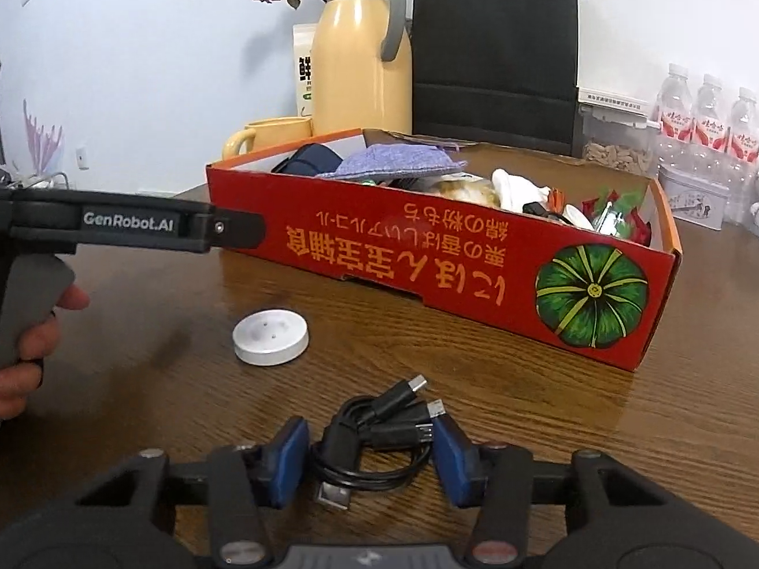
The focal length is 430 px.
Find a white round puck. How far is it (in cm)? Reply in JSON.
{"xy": [270, 337], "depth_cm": 22.1}
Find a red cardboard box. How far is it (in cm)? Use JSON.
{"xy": [427, 249], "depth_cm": 23.8}
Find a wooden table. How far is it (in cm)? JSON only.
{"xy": [717, 428], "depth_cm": 16.4}
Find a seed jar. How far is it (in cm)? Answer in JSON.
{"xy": [615, 151], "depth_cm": 48.3}
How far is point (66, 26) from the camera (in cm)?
98.1
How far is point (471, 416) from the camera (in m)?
0.184
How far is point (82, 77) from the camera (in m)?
1.067
